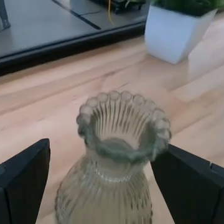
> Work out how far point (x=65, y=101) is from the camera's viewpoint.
22.4 centimeters
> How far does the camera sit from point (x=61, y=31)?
240.2 centimeters
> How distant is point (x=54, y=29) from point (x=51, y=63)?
243.1 centimeters
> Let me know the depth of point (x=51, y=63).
27.4 centimeters
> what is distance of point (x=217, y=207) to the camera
6.5 centimeters
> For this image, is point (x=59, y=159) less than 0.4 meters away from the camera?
yes
